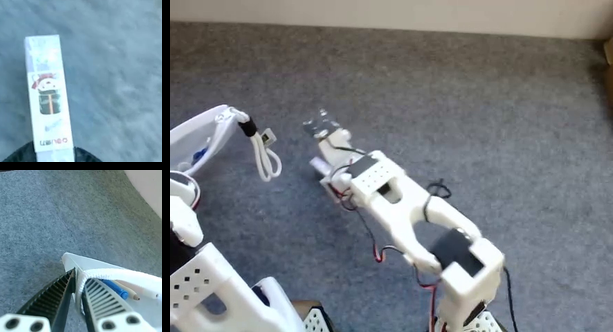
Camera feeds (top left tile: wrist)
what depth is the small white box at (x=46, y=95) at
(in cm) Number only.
11.2
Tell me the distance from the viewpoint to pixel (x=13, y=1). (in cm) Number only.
14.5
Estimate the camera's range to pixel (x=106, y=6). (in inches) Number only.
5.8
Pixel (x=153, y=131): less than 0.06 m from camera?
no
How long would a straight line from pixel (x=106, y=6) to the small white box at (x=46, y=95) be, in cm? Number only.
6.5
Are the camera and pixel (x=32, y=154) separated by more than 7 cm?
yes
